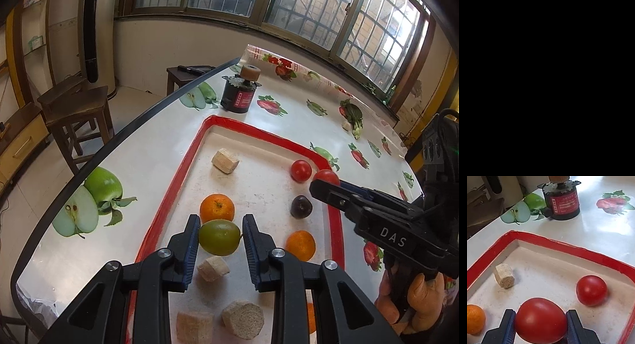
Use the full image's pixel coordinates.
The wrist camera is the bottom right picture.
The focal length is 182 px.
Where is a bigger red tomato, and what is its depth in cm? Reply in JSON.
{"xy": [540, 321], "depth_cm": 10.5}
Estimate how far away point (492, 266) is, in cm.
26.0
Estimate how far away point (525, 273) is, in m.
0.241
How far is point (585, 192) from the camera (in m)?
0.350
